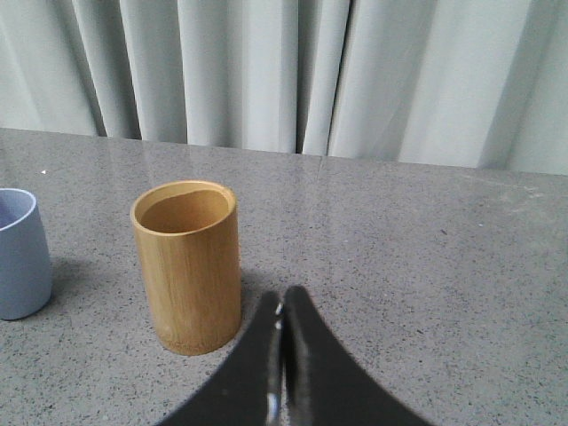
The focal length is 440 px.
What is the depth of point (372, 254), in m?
0.499
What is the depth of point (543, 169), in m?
0.695
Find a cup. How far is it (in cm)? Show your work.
Pixel: (184, 219)
Edge pixels: (182, 181), (191, 354)
Span in pixels = sqrt((191 - 182)^2 + (354 - 181)^2) = 173 px
Actual span ≈ 14.6 cm
Distance = focal length * actual span / span in pixels = 440 * 14.6 / 173 = 37.1 cm
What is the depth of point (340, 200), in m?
0.599
